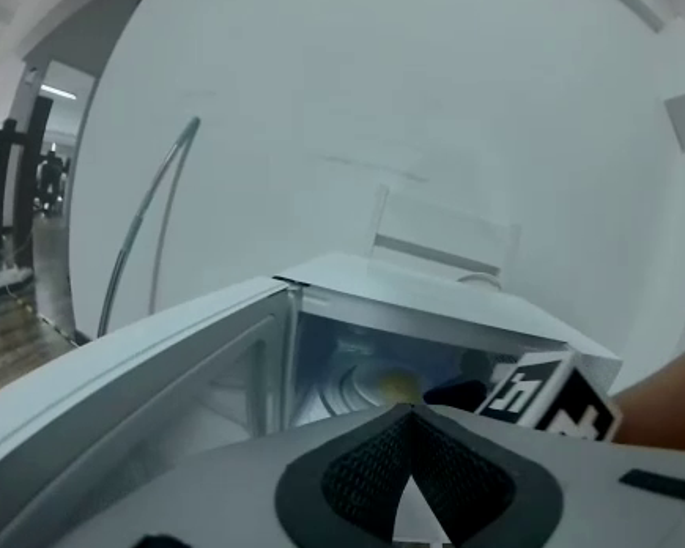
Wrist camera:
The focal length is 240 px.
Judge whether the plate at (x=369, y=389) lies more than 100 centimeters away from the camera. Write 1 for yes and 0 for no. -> 0
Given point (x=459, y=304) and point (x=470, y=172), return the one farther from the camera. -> point (x=470, y=172)
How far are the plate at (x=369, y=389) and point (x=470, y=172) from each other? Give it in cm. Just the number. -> 51.7
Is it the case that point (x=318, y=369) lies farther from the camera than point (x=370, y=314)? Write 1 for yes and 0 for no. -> 1
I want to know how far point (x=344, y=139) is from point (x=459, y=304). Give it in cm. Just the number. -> 45.8
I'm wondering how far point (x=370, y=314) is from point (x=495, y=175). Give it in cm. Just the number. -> 48.9
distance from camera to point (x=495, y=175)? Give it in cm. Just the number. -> 46.7
